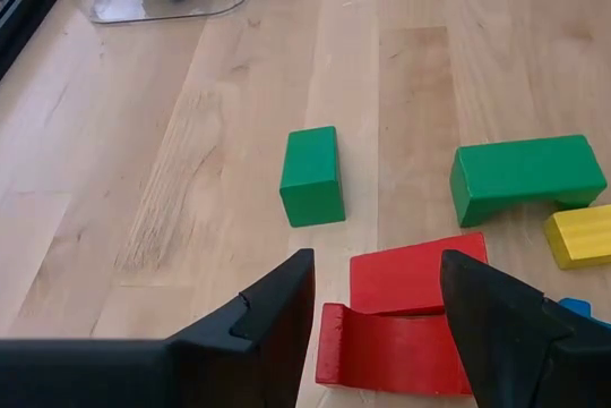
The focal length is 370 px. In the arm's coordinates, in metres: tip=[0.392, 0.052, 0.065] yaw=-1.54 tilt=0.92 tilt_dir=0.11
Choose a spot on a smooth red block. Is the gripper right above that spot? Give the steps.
Smooth red block: pixel (394, 273)
Where the gripper would land: (384, 323)
Error right in the image ≈ 0.006 m
Error up in the image ≈ 0.022 m
Image right, in the arm's axes = (cos(yaw), sin(yaw)) = (cos(-1.54), sin(-1.54)) = (0.031, -1.000)
Image up, in the arm's axes = (-sin(yaw), cos(yaw)) = (1.000, 0.031)
Move = error right · image right + error up · image up = 0.006 · (0.031, -1.000) + 0.022 · (1.000, 0.031) = (0.022, -0.005) m
Goal = tip + move = (0.392, 0.052) + (0.022, -0.005) = (0.414, 0.047) m
Length of the move = √(0.022² + (-0.005)²) = 0.023 m
Lined up (within 0.02 m)? 0.023 ≥ 0.02, so no
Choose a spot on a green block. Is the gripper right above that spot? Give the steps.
Green block: pixel (507, 173)
Where the gripper would land: (384, 323)
Error right in the image ≈ 0.060 m
Error up in the image ≈ 0.060 m
Image right, in the arm's axes = (cos(yaw), sin(yaw)) = (cos(-1.54), sin(-1.54)) = (0.031, -1.000)
Image up, in the arm's axes = (-sin(yaw), cos(yaw)) = (1.000, 0.031)
Move = error right · image right + error up · image up = 0.060 · (0.031, -1.000) + 0.060 · (1.000, 0.031) = (0.062, -0.058) m
Goal = tip + move = (0.392, 0.052) + (0.062, -0.058) = (0.454, -0.006) m
Length of the move = √(0.062² + (-0.058)²) = 0.085 m
Lined up (within 0.02 m)? 0.085 ≥ 0.02, so no
